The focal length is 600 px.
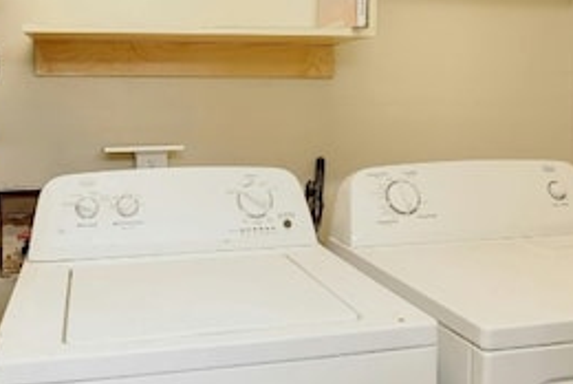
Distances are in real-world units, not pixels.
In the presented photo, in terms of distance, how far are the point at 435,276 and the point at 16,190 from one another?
1.02m

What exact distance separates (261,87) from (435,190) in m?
0.53

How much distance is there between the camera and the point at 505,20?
6.10 ft

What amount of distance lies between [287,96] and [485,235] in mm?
614

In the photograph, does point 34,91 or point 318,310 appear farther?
point 34,91

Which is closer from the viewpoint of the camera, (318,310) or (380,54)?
(318,310)

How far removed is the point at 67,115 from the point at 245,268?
2.16ft

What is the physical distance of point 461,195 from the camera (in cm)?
149

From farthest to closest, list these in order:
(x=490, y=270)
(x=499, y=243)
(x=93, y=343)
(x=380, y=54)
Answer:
(x=380, y=54)
(x=499, y=243)
(x=490, y=270)
(x=93, y=343)

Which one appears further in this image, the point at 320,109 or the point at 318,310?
the point at 320,109

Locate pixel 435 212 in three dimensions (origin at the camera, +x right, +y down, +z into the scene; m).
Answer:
(0.33, 0.04, 1.46)

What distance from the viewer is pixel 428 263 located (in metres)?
1.27

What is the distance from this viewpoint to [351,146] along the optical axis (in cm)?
174

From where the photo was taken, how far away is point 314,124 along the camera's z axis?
5.60 feet

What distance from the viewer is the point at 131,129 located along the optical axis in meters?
1.55

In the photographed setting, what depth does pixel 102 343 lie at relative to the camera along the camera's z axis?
817 millimetres

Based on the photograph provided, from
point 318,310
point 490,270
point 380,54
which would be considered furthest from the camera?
point 380,54

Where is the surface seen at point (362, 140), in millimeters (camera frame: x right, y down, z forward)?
(207, -155, 1753)

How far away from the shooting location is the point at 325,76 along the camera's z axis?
1.69 metres

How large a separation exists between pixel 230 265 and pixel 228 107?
0.56 meters

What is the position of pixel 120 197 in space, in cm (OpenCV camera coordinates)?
(-36, 1, 126)

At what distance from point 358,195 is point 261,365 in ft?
2.04

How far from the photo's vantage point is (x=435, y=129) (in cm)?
182
